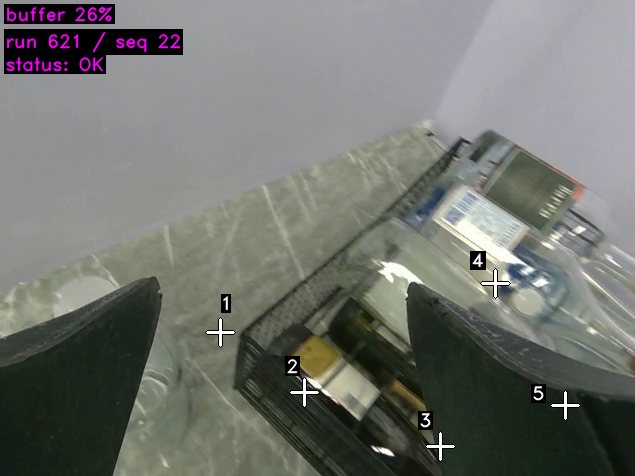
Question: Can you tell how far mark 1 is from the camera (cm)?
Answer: 47.1

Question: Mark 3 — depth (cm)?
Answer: 11.6

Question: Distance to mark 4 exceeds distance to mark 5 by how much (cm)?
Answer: 31.3

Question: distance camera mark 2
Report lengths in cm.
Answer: 38.0

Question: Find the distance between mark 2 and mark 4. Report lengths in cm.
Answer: 19.3

